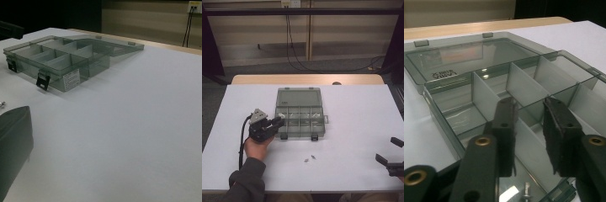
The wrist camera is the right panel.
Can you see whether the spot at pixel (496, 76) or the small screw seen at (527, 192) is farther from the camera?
The spot at pixel (496, 76) is the farther one.
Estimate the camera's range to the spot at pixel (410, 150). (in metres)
It's roughly 0.157 m from the lens.
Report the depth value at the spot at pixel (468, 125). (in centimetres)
Roughly 18.3 cm from the viewpoint.
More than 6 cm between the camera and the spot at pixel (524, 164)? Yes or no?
Yes.
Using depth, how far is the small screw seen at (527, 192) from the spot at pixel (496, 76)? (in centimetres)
Roughly 12.2 cm in a straight line.
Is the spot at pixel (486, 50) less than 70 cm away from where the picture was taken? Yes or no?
Yes.
